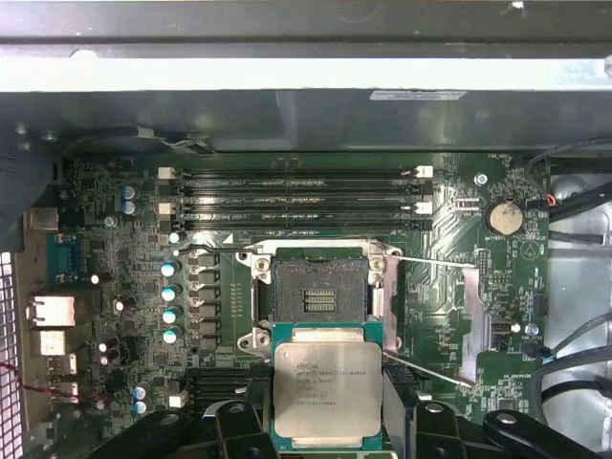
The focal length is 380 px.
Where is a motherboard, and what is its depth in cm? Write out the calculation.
Location: (321, 268)
Opposite edges: (37, 302), (546, 307)
Apparent span = √((546 − 37)² + (307 − 302)²) = 509 px
True span ≈ 30.3 cm
Distance from the camera = focal length × true span / apparent span = 380 × 30.3 / 509 = 22.6 cm
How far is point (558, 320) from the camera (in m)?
0.26
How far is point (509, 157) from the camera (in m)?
0.23
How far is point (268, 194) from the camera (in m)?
0.23
